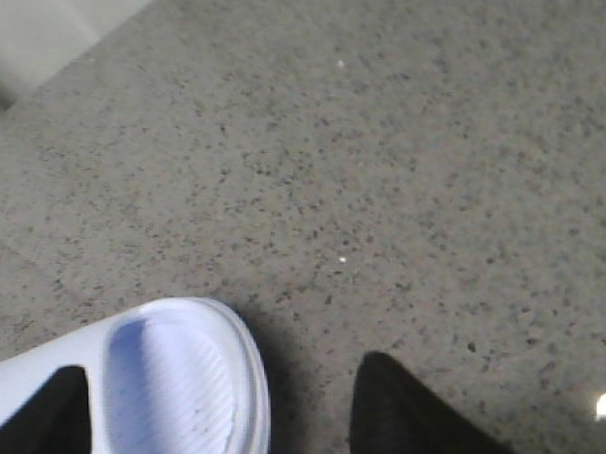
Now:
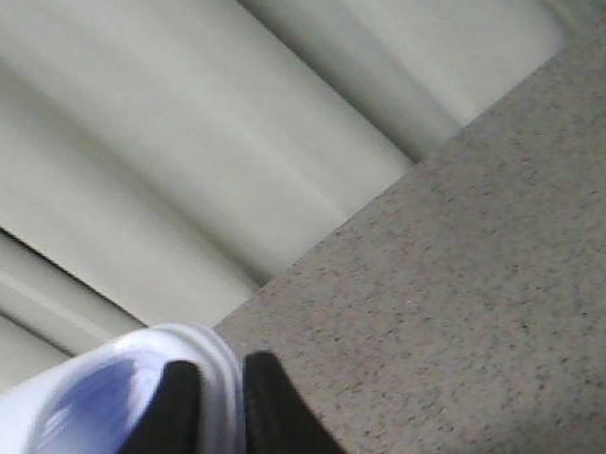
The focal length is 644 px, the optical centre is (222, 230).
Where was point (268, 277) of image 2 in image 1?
[15, 103]
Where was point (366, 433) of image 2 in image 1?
[67, 239]
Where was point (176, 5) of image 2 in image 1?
out of view
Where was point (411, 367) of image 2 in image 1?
[120, 175]
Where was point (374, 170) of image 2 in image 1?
out of view
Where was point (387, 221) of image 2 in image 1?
[133, 39]
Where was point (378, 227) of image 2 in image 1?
[124, 46]
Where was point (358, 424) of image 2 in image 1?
[62, 232]
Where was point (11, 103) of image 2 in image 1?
out of view
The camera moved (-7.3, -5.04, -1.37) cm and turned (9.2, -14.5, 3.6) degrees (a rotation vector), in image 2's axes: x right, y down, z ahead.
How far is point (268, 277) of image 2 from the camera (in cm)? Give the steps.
Same point in image 1: (15, 103)
Lens distortion: small
Corrected for the turn = (15, 103) rotated by (-9.2, 14.5, -3.6) degrees = (183, 219)
Parallax in x = 183 - 268 = -85 px
Pixels from centre = 183 - 222 = -39 px
Depth = (focal length * move right - pixels from centre * move ahead) / parallax = (644 * (-7.3) - (-39) * (-1.37)) / (-85) = (-4701.2 - 53.43) / (-85) = -4754.63 / (-85) = 55.9 cm
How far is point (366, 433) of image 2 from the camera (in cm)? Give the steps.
Same point in image 1: (67, 239)
Lens distortion: small
Corrected for the turn = (67, 239) rotated by (-9.2, 14.5, -3.6) degrees = (236, 347)
Parallax in x = 236 - 366 = -130 px
Pixels from centre = 236 - 222 = 14 px
Depth = (focal length * move right - pixels from centre * move ahead) / parallax = (644 * (-7.3) - 14 * (-1.37)) / (-130) = (-4701.2 - (-19.18)) / (-130) = -4682.02 / (-130) = 36.0 cm
